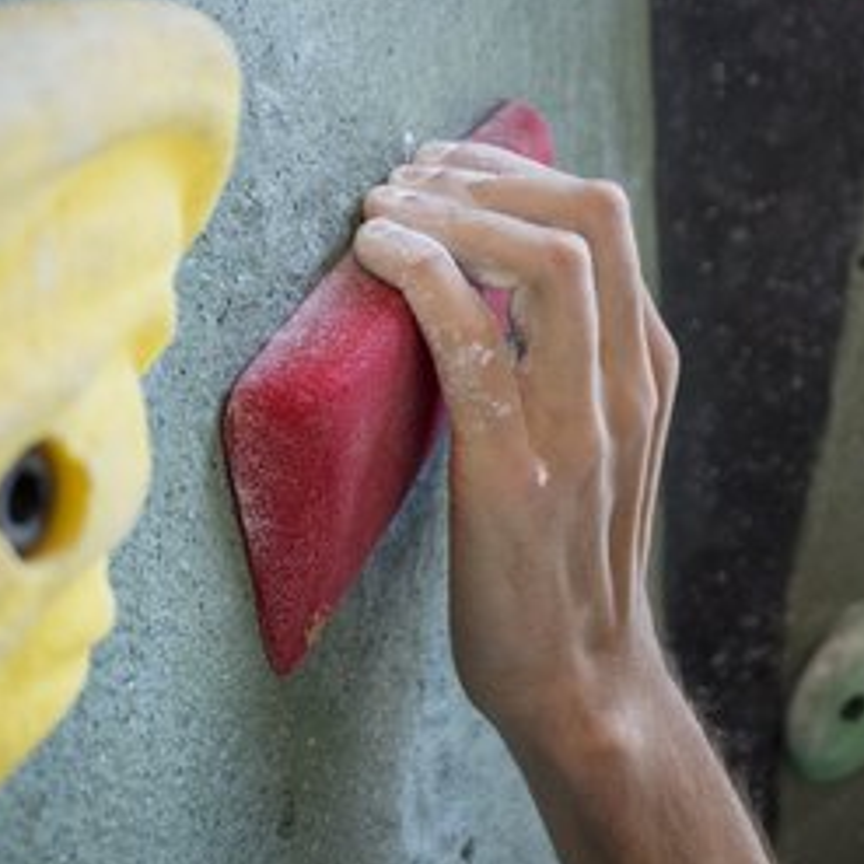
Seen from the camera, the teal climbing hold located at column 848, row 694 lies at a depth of 1213 mm.
